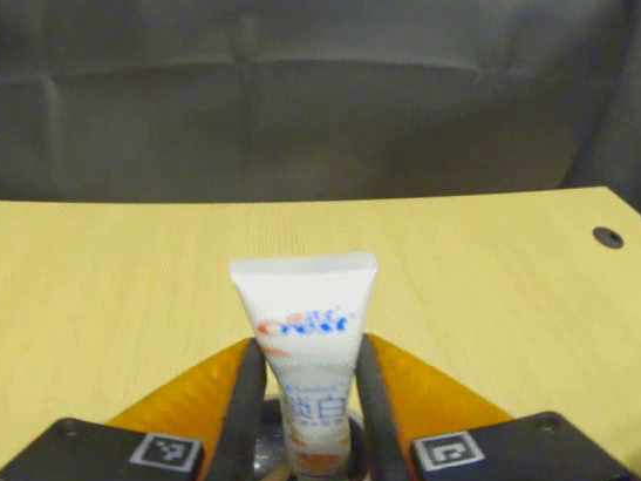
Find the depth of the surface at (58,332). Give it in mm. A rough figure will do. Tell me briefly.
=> 279 mm.
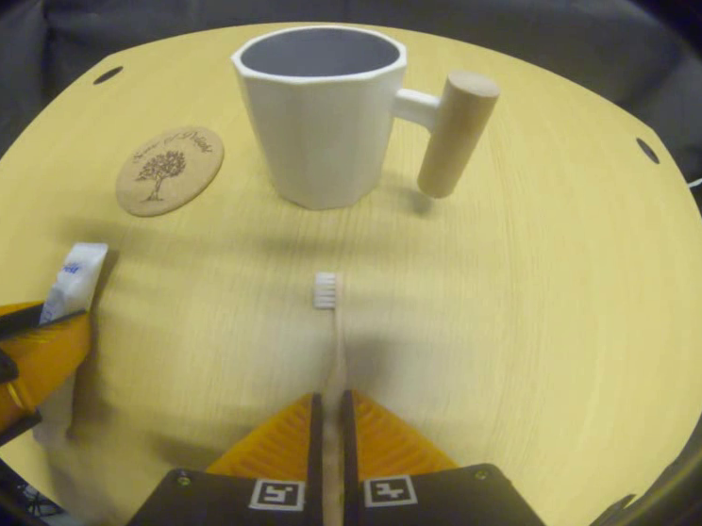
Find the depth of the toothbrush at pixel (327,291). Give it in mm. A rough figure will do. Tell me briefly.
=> 165 mm.
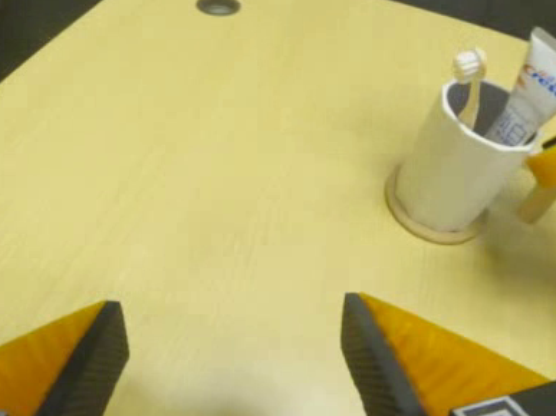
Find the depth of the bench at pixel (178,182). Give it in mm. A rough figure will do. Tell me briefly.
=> 383 mm.
